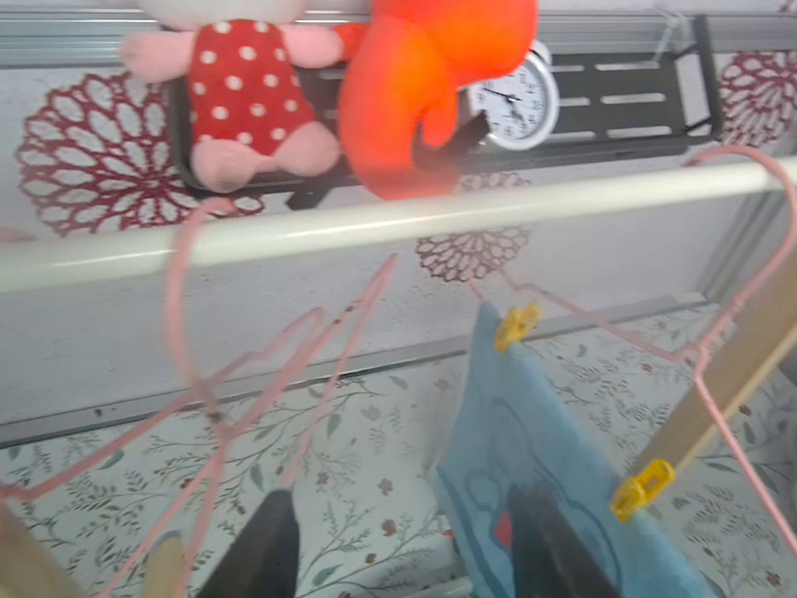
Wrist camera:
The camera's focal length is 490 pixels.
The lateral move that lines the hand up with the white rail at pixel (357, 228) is 19 mm left.
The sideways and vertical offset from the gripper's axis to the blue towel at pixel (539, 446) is 97 mm right and 228 mm down.
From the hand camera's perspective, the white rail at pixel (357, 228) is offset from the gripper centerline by 19 mm up.
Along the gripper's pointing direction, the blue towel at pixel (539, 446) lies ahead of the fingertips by 213 mm.
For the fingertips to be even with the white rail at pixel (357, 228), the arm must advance 78 mm.
